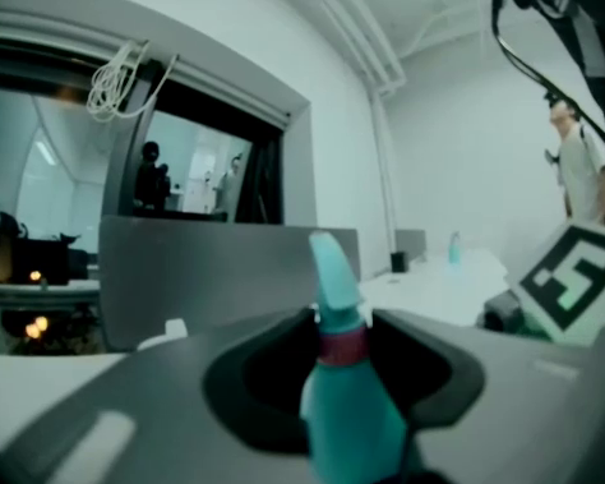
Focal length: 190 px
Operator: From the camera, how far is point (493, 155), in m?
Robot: 1.175 m
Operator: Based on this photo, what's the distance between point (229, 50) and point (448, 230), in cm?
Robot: 219.4 cm
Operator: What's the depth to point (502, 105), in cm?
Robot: 99.0 cm
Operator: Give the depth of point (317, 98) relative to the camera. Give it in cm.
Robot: 98.4 cm
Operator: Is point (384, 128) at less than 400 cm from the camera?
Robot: yes
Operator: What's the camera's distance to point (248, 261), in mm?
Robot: 465 mm
